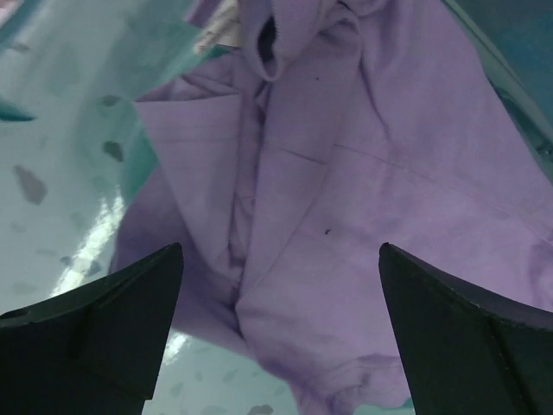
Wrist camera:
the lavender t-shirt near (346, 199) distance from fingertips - 58 mm.
